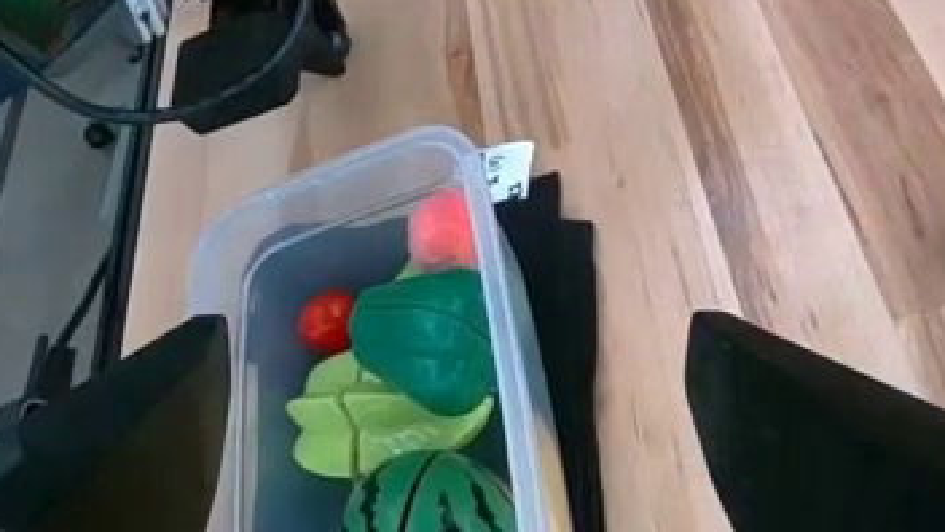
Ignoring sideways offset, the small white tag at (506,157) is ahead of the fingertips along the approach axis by twenty-eight centimetres.
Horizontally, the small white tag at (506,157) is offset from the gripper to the right.
